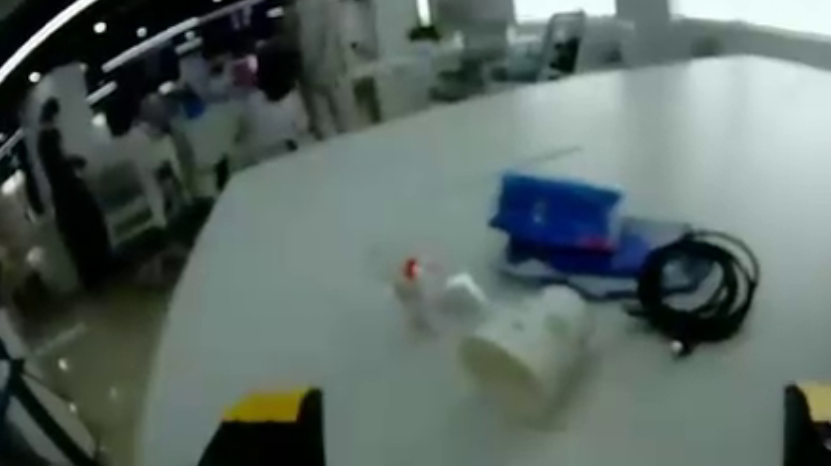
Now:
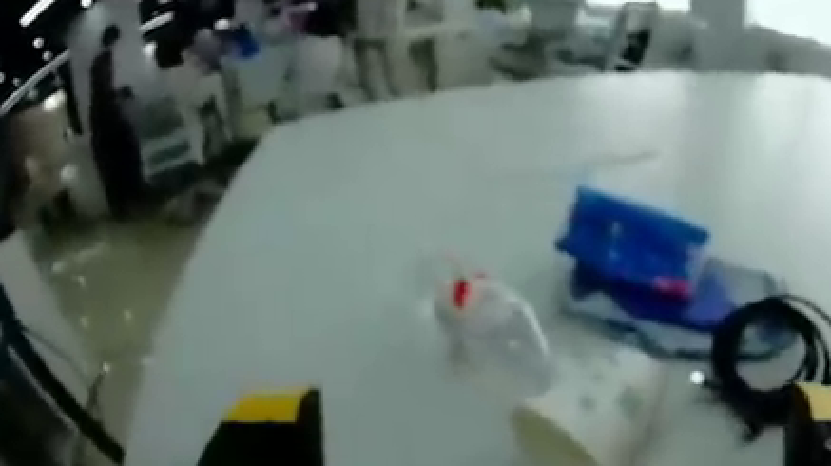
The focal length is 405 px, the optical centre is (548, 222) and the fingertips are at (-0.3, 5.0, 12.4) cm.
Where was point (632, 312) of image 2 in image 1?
[563, 269]
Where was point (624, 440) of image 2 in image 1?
[559, 358]
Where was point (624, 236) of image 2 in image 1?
[548, 209]
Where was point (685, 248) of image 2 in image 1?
[604, 210]
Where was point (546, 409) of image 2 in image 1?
[484, 333]
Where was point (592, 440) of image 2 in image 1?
[526, 353]
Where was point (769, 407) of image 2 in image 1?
[696, 325]
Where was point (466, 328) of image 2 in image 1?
[423, 301]
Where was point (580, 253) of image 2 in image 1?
[512, 228]
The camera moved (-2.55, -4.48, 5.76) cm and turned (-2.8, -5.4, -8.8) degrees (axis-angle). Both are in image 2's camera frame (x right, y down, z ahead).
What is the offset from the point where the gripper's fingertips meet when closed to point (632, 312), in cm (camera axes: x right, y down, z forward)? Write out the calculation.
In image 1: (563, 269)
Lens distortion: small
With the camera's turn undone = (563, 269) rotated by (2.8, 5.4, 8.8) degrees = (595, 254)
Disparity in y = 254 − 312 = -58 px
Pixels from centre = 254 − 222 = 32 px
Depth = (focal length × move down − pixels from centre × move ahead) / disparity = (405 × (-4.48) − 32 × 5.76) / (-58) = (-1814.4 − 184.32) / (-58) = -1998.72 / (-58) = 34.5 cm
Right of the camera ≈ 7.3 cm
Down from the camera ≈ 7.9 cm
Offset = (right, down, depth) − fingertips = (7.3, 7.9, 34.5) − (-0.3, 5.0, 12.4) = (7.6, 2.9, 22.1) cm
Would the fingertips close on that exact spot? no
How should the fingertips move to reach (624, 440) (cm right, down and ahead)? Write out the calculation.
In image 1: (559, 358)
Lens distortion: too large to triangulate
Estimated depth ≈ 19.7 cm
Right of the camera ≈ 4.2 cm
Down from the camera ≈ 12.0 cm
Offset = (right, down, depth) − fingertips = (4.2, 12.0, 19.7) − (-0.3, 5.0, 12.4) = (4.5, 7.0, 7.3) cm
Would the fingertips close on that exact spot? no
